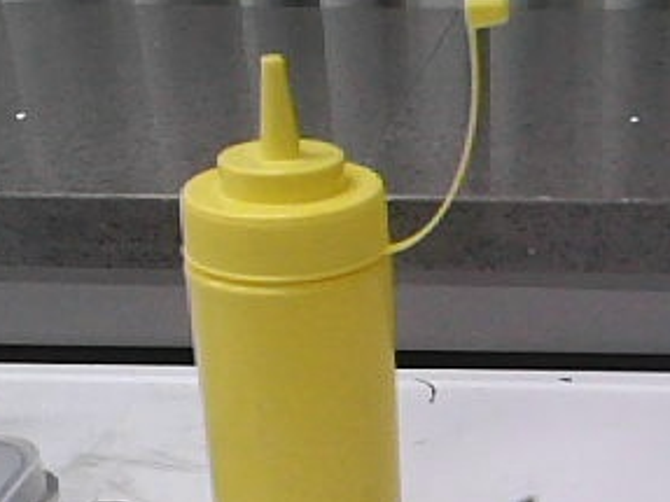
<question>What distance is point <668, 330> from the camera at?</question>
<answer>About 582 mm</answer>
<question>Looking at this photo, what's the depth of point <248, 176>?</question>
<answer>About 337 mm</answer>
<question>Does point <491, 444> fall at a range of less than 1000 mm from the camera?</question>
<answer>Yes</answer>
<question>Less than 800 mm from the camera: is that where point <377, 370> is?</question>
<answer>Yes</answer>
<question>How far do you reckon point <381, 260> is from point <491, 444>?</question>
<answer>About 201 mm</answer>
